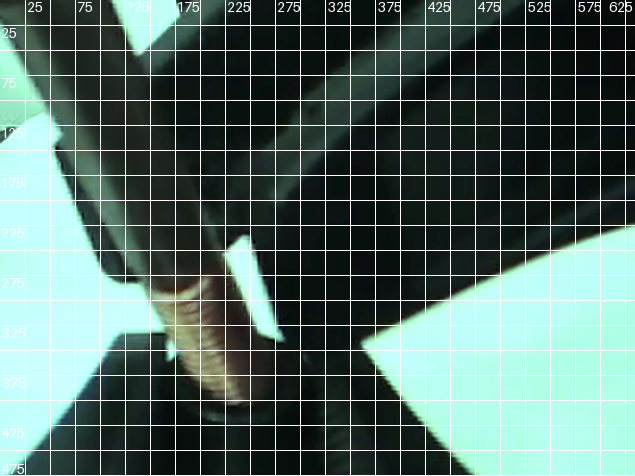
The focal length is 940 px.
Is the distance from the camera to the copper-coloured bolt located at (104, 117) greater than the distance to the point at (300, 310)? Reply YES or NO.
NO
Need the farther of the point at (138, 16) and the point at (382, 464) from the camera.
the point at (138, 16)
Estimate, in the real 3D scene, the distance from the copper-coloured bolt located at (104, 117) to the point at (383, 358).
~20.0 in
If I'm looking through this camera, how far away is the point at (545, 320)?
~24.4 in
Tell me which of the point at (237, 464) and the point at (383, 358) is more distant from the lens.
the point at (383, 358)
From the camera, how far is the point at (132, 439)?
~3.6 in
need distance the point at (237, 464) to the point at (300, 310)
~0.9 in
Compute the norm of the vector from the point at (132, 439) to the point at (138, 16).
~29.0 in
